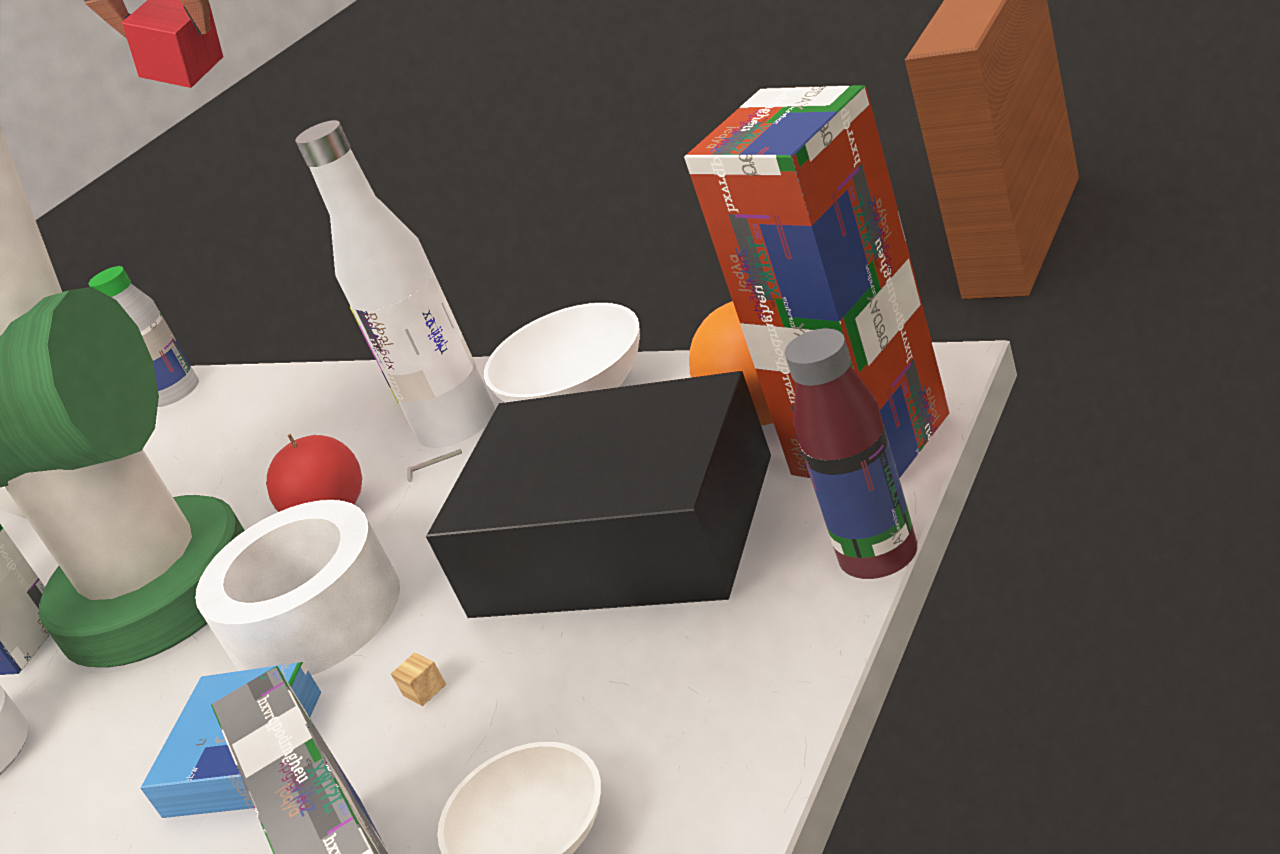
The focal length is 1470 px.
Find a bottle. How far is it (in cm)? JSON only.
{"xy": [397, 299], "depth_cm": 96.7}
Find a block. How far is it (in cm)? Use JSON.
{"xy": [418, 679], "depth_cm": 79.9}
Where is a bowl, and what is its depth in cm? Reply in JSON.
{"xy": [566, 353], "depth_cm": 105.7}
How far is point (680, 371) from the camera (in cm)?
100.9
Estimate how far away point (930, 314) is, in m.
2.26
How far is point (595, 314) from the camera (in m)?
1.05
